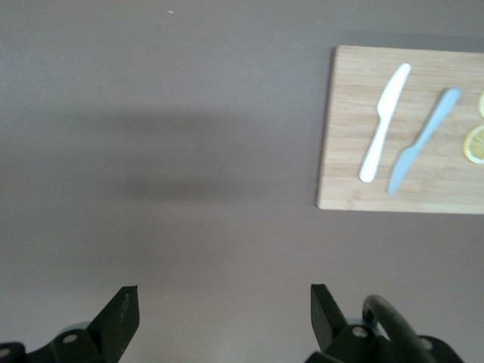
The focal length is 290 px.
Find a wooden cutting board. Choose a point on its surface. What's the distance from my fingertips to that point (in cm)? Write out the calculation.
Where the fingertips would meet: at (224, 289), depth ≈ 16.4 cm
Wooden cutting board: at (408, 128), depth ≈ 42.8 cm
Forward = object depth - fingertip depth = 42.8 - 16.4 = 26.4 cm
Right of the fingertips ≈ 25.4 cm
Down from the fingertips ≈ -13.9 cm
Total distance = √(forward² + right² + down²) = √(26.4² + 25.4² + (-13.9)²) = 39.2 cm
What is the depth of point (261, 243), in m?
0.48
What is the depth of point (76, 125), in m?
0.42
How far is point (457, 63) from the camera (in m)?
0.41
